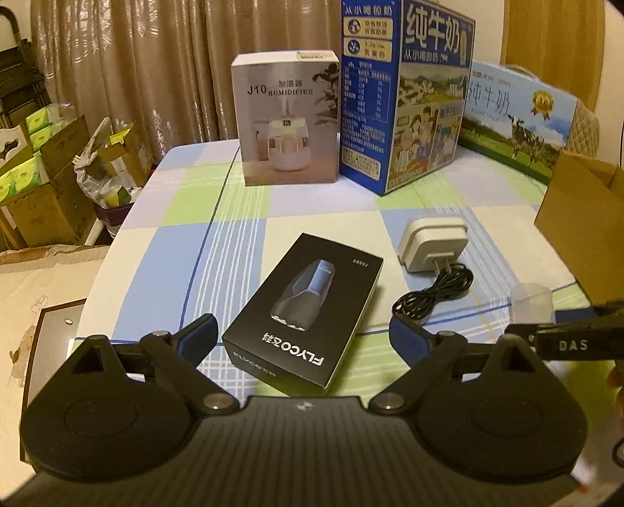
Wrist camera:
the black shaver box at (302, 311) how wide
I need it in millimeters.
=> It's about 80 millimeters across.
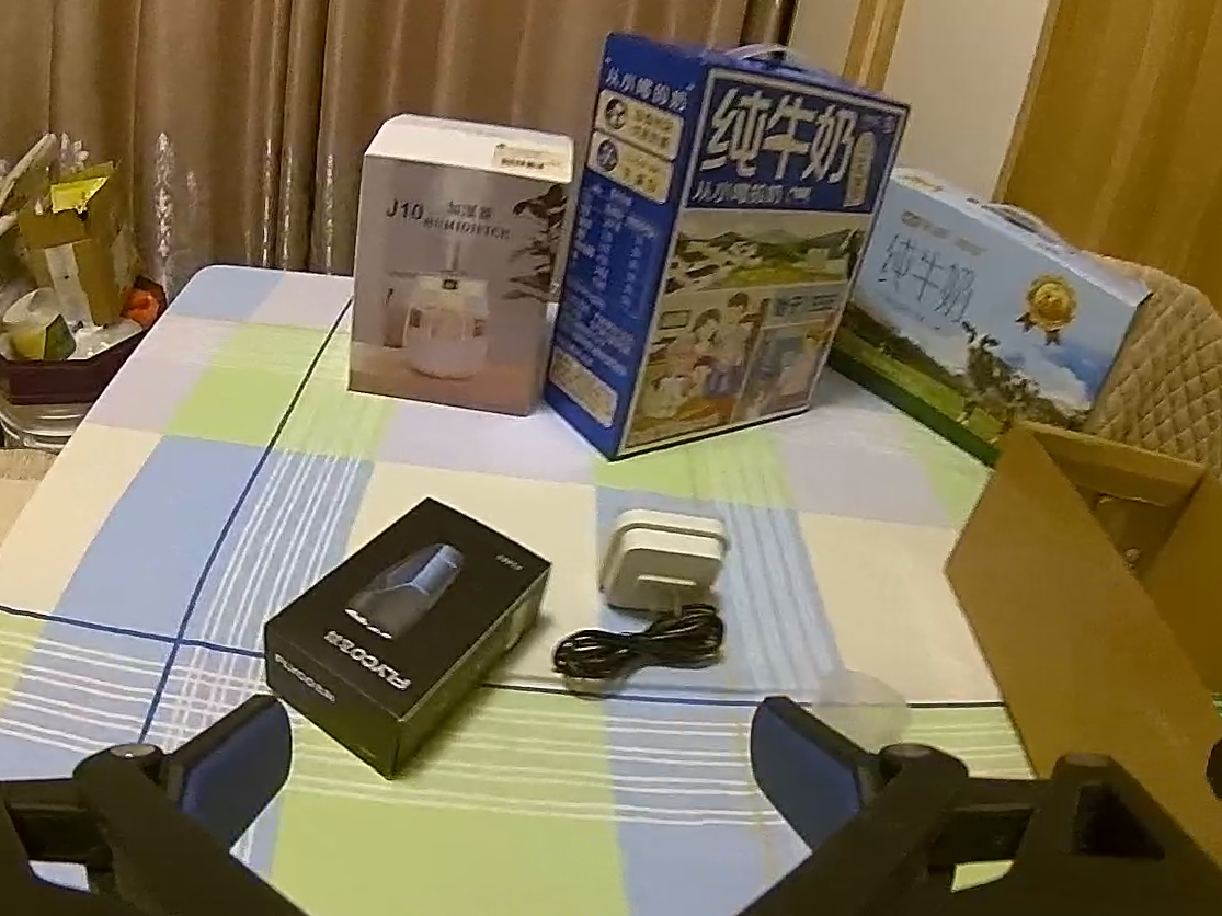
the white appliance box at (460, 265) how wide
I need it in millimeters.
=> It's about 136 millimeters across.
